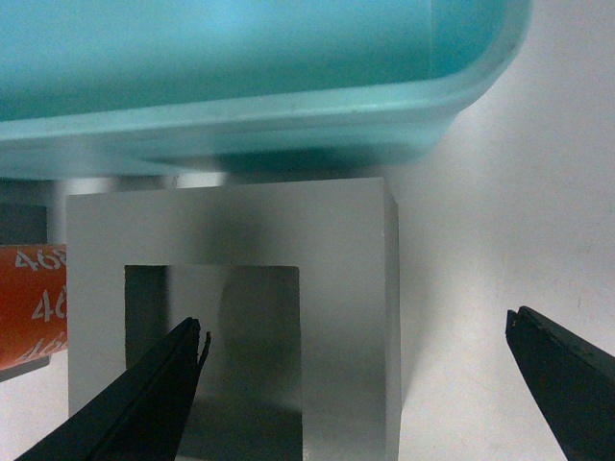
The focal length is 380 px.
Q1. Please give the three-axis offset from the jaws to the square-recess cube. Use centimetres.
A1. Left 1.7 centimetres, then down 2.1 centimetres, then back 0.3 centimetres

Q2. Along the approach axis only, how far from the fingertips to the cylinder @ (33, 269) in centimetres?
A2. 3.8 centimetres

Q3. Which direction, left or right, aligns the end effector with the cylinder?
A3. Left

